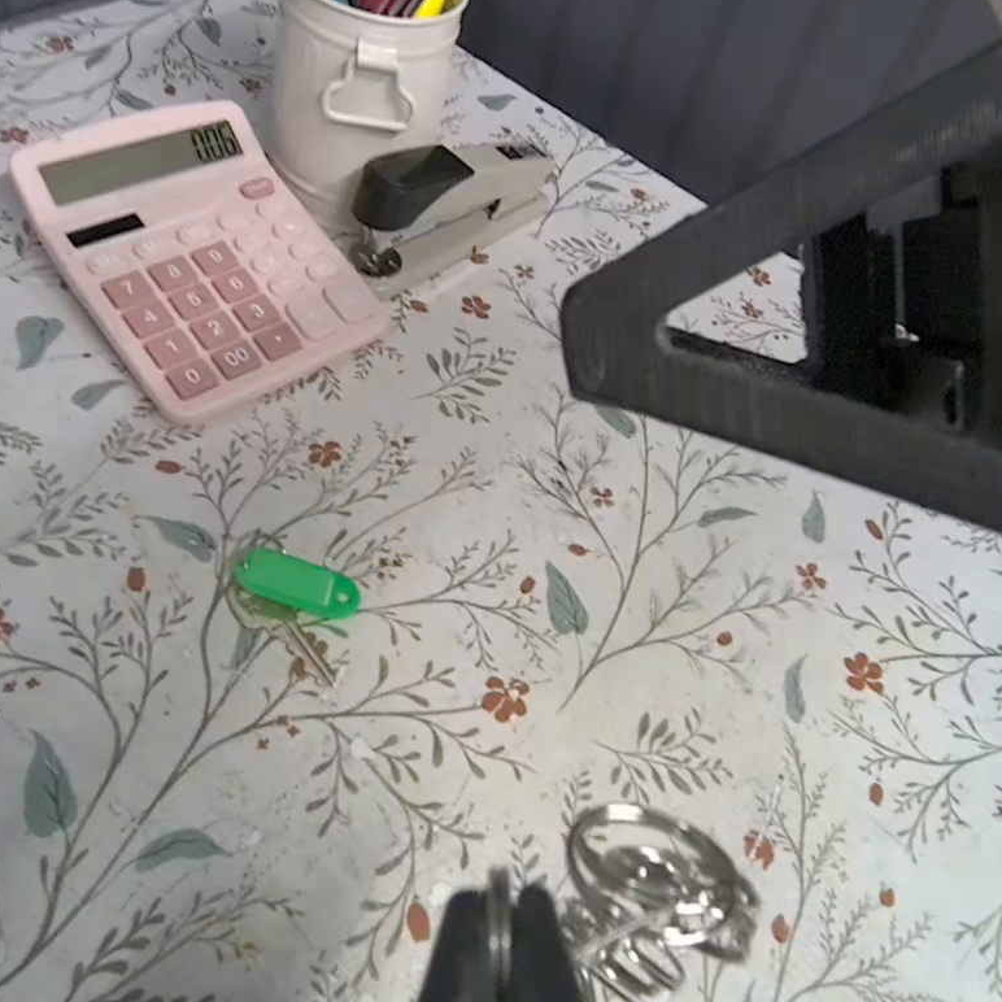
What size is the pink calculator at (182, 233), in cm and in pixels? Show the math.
True span ≈ 15.2 cm
Edge pixels: (104, 120), (288, 384)
Apparent span = √((288 - 104)² + (384 - 120)²) = 322 px
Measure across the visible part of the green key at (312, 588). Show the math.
True span ≈ 4.7 cm
Edge pixels: (239, 563), (359, 605)
Apparent span = √((359 - 239)² + (605 - 563)²) = 127 px
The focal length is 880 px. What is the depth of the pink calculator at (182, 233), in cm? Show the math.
Depth = focal length · true span / apparent span = 880 · 15.2 / 322 = 41.5 cm
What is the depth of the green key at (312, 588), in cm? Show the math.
Depth = focal length · true span / apparent span = 880 · 4.7 / 127 = 32.6 cm
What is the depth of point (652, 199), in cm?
57.6
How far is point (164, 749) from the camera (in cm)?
28.9
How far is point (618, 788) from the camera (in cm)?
31.9
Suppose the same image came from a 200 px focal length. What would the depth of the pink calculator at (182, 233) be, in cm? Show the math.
Depth = focal length · true span / apparent span = 200 · 15.2 / 322 = 9.4 cm
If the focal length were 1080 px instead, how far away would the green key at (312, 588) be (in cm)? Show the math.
Depth = focal length · true span / apparent span = 1080 · 4.7 / 127 = 40.0 cm
